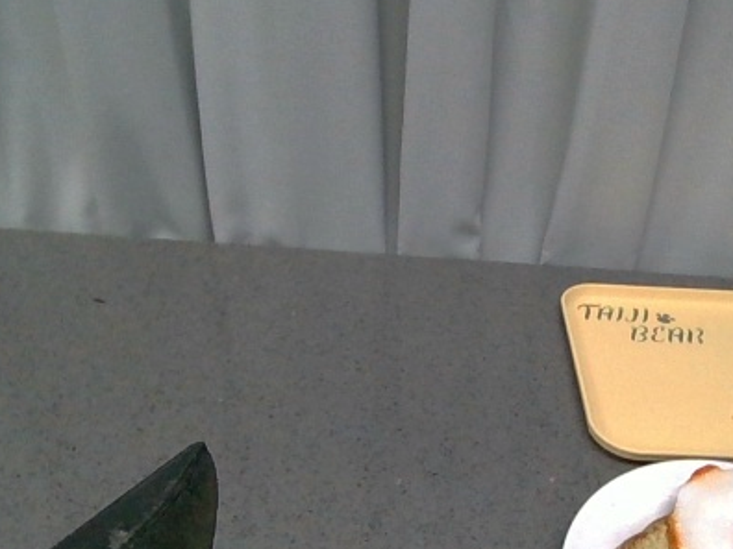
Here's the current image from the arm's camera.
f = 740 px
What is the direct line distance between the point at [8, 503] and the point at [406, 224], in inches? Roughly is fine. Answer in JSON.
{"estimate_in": 16}
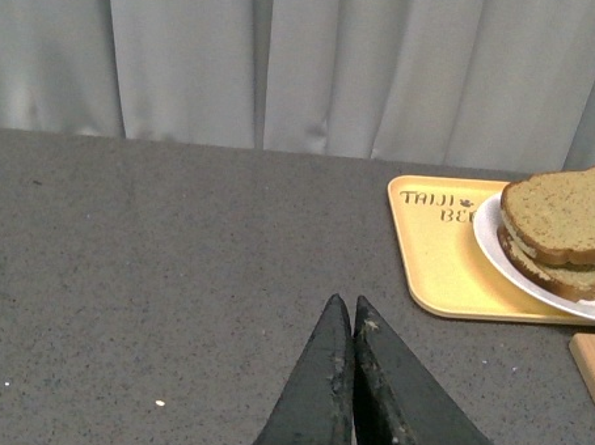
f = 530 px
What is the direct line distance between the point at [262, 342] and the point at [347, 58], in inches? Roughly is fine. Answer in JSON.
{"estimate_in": 14}
